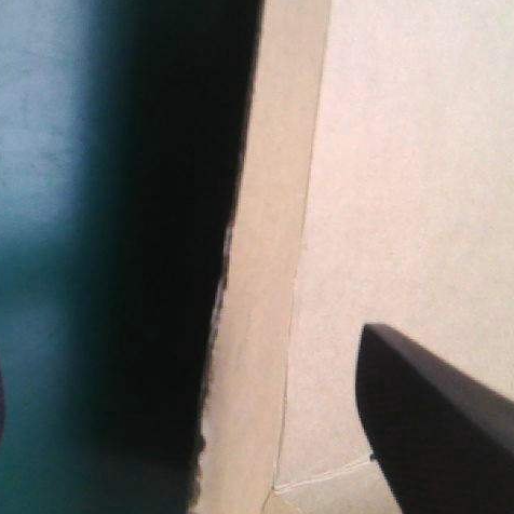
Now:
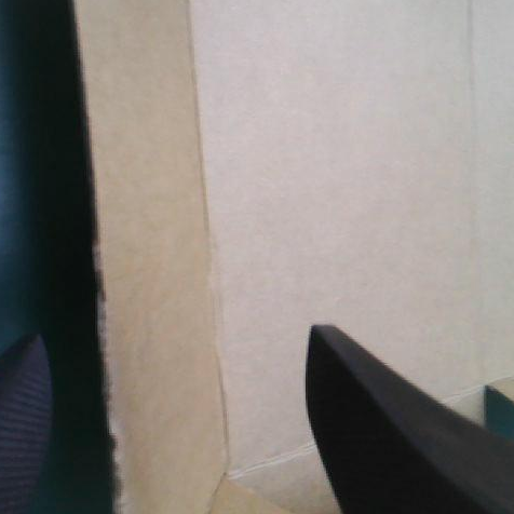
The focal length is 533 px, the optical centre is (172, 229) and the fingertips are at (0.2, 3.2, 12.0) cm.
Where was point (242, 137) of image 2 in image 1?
[351, 139]
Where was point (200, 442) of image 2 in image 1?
[260, 451]
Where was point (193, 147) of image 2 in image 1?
[309, 142]
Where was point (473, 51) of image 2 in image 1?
out of view
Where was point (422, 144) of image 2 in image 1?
[504, 172]
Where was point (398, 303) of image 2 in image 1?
[454, 329]
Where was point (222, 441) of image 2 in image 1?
[276, 453]
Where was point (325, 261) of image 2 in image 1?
[400, 278]
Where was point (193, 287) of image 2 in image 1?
[283, 288]
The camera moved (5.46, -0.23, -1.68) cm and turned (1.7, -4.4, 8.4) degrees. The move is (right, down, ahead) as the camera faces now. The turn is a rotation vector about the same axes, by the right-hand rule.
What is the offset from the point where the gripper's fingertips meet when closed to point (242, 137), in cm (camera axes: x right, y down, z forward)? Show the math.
Same point in image 1: (351, 139)
Lens distortion: small
Without the rotation = (351, 139) rotated by (-1.7, 4.4, -8.4) degrees = (382, 124)
Parallax in x = 382 − 242 = 140 px
Pixels from centre = 382 − 172 = 210 px
Depth = (focal length × move right − pixels from centre × move ahead) ÷ parallax = (533 × 5.46 − 210 × (-1.68)) ÷ 140 = (2910.18 − (-352.8)) ÷ 140 = 3262.98 ÷ 140 = 23.3 cm
Right of the camera = (x − centre x) × depth ÷ focal length = (242 − 172) × 23.3 ÷ 533 = 3.1 cm
Down from the camera = (y − centre y) × depth ÷ focal length = (137 − 229) × 23.3 ÷ 533 = -4.0 cm
From the fingertips = (right, down, depth) − fingertips = (3.1, -4.0, 23.3) − (0.2, 3.2, 12.0) = (2.9, -7.2, 11.3) cm
Between the fingers? no
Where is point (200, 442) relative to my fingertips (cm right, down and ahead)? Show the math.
Same point in image 1: (260, 451)
Lens distortion: small
Without the rotation = (260, 451) rotated by (-1.7, 4.4, -8.4) degrees = (338, 455)
Parallax in x = 338 − 200 = 138 px
Pixels from centre = 338 − 172 = 166 px
Depth = (focal length × move right − pixels from centre × move ahead) ÷ parallax = (533 × 5.46 − 166 × (-1.68)) ÷ 138 = (2910.18 − (-278.88)) ÷ 138 = 3189.06 ÷ 138 = 23.1 cm
Right of the camera = (x − centre x) × depth ÷ focal length = (200 − 172) × 23.1 ÷ 533 = 1.2 cm
Down from the camera = (y − centre y) × depth ÷ focal length = (442 − 229) × 23.1 ÷ 533 = 9.2 cm
From the fingertips = (right, down, depth) − fingertips = (1.2, 9.2, 23.1) − (0.2, 3.2, 12.0) = (1.0, 6.0, 11.1) cm
Between the fingers? no
